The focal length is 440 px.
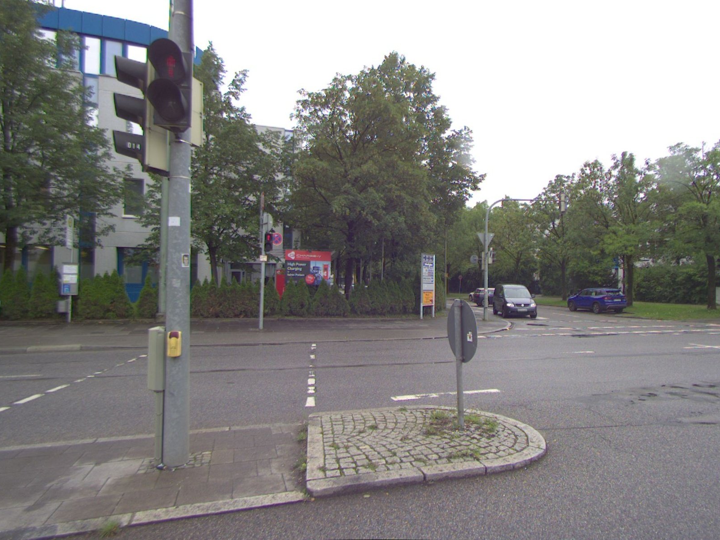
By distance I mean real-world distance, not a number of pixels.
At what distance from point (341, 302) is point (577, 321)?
10.4 m

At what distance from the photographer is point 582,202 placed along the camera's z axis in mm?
30914

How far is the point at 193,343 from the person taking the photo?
11.8 meters

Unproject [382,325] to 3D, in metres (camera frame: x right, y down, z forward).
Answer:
(0.80, 1.90, 15.68)

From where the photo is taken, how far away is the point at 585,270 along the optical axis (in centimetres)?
4888

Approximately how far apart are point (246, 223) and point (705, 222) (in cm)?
2629

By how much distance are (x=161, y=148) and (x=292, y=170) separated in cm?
1313

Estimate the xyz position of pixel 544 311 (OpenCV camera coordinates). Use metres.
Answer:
(10.95, 2.37, 25.71)

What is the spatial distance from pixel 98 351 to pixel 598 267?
49.9 metres

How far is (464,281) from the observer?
7406 centimetres

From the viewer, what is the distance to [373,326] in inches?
616

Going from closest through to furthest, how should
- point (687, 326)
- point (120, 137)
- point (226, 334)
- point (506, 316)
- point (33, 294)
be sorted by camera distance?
point (120, 137), point (226, 334), point (33, 294), point (687, 326), point (506, 316)

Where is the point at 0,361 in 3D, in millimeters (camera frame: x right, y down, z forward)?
(-7114, 1741, 9161)

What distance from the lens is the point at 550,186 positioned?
38.5 metres

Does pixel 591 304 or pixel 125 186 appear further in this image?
pixel 591 304

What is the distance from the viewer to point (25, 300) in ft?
50.9

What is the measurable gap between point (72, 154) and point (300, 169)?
294 inches

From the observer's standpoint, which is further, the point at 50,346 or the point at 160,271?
the point at 50,346

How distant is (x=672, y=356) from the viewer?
9.17 meters

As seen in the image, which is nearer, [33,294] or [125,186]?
[33,294]

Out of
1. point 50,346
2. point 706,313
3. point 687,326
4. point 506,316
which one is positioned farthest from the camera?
point 706,313

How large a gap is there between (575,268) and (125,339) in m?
49.2

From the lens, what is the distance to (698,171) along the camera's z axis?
25020 millimetres
